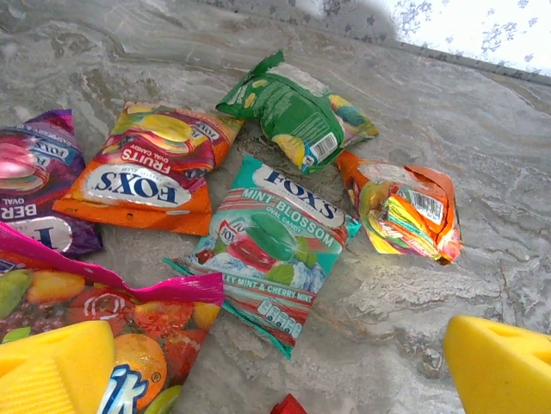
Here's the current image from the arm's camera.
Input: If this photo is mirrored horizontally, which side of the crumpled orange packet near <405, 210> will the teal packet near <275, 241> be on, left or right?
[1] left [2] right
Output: 2
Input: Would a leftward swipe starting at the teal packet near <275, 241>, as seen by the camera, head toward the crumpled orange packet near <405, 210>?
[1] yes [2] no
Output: 2
